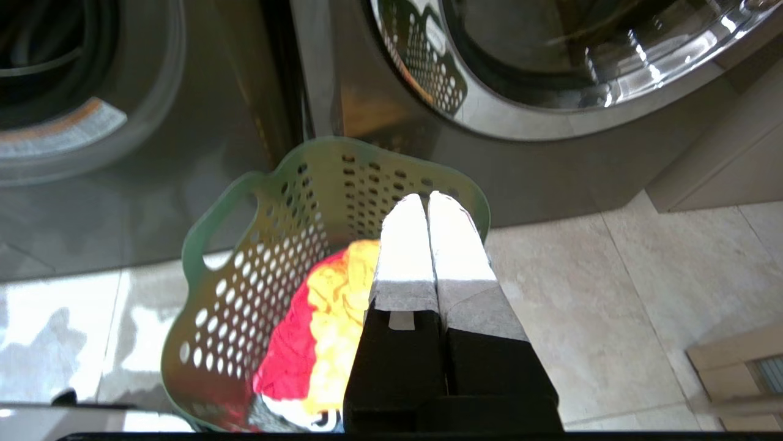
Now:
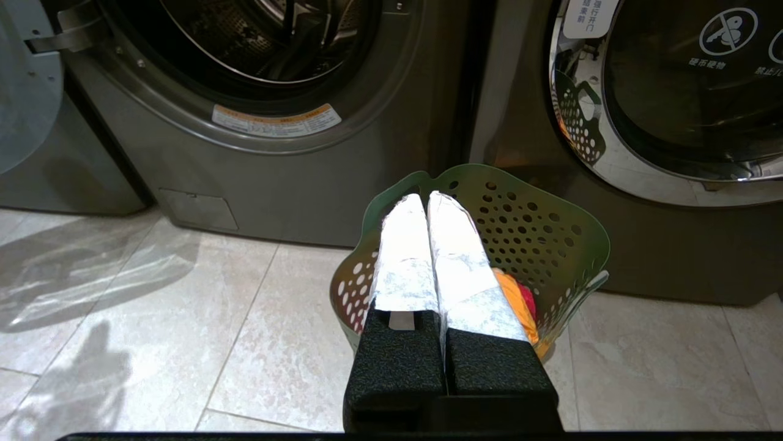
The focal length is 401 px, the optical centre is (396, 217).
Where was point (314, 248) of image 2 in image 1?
[169, 263]
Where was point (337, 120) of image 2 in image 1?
[121, 116]
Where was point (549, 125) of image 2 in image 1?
[393, 77]
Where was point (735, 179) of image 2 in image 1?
[602, 103]
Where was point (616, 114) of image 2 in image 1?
[469, 54]
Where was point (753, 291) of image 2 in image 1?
[625, 194]
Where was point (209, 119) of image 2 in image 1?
out of view
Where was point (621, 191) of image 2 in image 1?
[491, 136]
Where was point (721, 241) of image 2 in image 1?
[595, 160]
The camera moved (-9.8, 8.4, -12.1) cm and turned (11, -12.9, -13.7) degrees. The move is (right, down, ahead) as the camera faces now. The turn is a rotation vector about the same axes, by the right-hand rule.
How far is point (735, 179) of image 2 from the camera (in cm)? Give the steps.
In image 1: (602, 103)
Lens distortion: small
With the camera's turn undone = (602, 103) rotated by (-11, 12.9, 13.7) degrees = (741, 241)
Shift in y = 241 − 179 = 62 px
Pixels from centre = 241 − 217 = 24 px
Depth = (focal length × move down − pixels from centre × move ahead) / shift = (401 × 8.4 − 24 × (-12.1)) / 62 = (3368.4 − (-290.4)) / 62 = 3658.8 / 62 = 59.0 cm
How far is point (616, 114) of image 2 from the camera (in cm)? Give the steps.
In image 1: (469, 54)
Lens distortion: small
With the camera's turn undone = (469, 54) rotated by (-11, 12.9, 13.7) degrees = (590, 162)
Shift in y = 162 − 114 = 48 px
Pixels from centre = 162 − 217 = -55 px
Depth = (focal length × move down − pixels from centre × move ahead) / shift = (401 × 8.4 − (-55) × (-12.1)) / 48 = (3368.4 − 665.5) / 48 = 2702.9 / 48 = 56.3 cm
